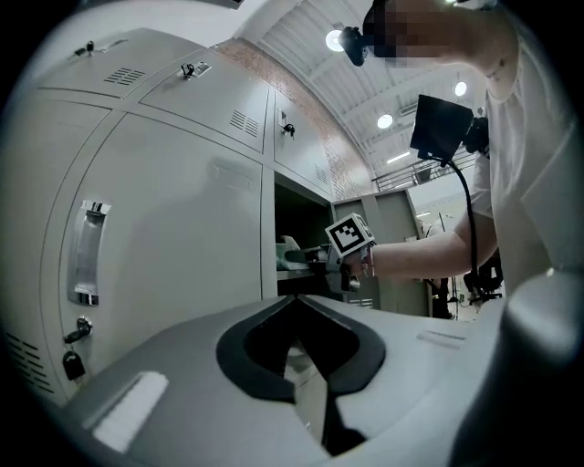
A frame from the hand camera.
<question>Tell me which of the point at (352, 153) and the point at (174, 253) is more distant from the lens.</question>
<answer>The point at (352, 153)</answer>
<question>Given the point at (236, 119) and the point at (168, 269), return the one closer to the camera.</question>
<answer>The point at (168, 269)</answer>
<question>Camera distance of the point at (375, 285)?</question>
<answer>Roughly 0.342 m</answer>
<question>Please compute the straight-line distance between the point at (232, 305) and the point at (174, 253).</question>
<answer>Roughly 0.095 m</answer>
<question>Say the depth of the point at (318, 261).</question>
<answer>Roughly 0.292 m</answer>
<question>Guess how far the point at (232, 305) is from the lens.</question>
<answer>Roughly 0.157 m</answer>
